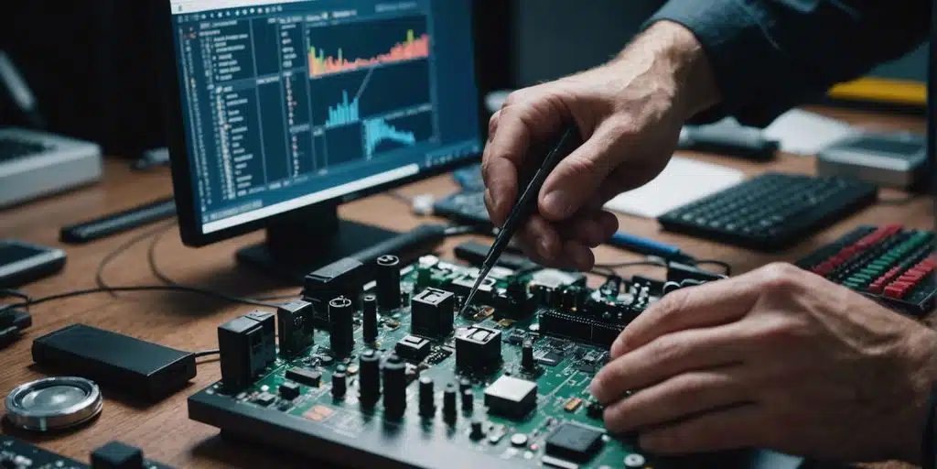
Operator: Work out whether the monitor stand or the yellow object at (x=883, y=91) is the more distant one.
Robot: The yellow object
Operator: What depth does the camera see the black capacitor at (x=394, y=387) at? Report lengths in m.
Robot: Roughly 1.0 meters
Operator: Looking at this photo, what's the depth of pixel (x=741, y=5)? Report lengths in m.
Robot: Roughly 1.4 meters
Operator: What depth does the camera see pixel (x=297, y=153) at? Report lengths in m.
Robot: Roughly 1.3 meters
